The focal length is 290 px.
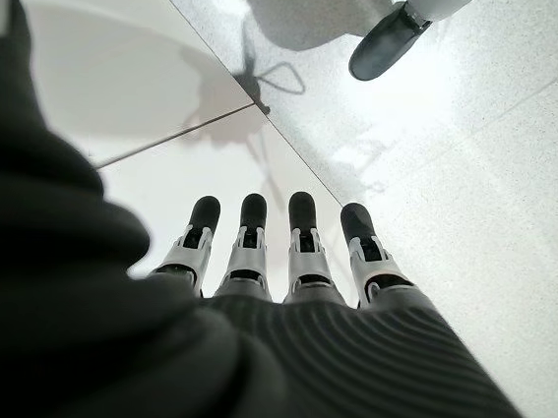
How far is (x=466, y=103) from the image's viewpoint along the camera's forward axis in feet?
1.702

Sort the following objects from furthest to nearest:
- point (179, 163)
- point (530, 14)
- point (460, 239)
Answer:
point (460, 239)
point (530, 14)
point (179, 163)

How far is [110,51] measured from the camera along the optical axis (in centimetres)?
25.2

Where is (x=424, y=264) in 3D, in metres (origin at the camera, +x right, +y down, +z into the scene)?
(0.298, 0.114, 0.634)

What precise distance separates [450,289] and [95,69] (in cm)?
71.4

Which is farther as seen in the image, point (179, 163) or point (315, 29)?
point (315, 29)

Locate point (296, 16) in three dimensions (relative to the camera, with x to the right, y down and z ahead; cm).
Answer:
(2.9, -32.7, 49.6)

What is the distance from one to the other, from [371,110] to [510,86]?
212mm

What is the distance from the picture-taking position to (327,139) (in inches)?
22.45

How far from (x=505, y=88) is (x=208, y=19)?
51.5 cm

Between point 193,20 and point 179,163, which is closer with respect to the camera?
point 179,163

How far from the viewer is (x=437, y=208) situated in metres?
0.591

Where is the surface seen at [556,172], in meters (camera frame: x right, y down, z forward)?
(0.478, -0.063, 0.541)

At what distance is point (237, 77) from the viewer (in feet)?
1.806

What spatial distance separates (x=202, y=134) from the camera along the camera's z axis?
11.83 inches

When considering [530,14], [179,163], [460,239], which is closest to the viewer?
[179,163]

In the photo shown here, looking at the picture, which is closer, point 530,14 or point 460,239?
point 530,14

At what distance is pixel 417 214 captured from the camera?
1.971 feet

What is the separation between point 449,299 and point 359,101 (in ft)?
1.486

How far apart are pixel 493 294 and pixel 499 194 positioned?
0.216 meters

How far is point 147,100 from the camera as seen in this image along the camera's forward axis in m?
0.256

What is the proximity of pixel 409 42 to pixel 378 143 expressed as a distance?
16.5 centimetres

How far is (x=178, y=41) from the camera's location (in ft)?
1.254
